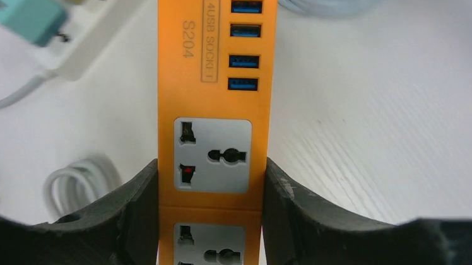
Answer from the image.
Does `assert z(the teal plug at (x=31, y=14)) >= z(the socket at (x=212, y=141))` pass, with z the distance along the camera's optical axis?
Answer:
Yes.
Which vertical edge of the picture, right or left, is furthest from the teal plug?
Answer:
Right.
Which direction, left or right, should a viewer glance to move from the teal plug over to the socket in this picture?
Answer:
Right.
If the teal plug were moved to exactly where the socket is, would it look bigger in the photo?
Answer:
Yes.
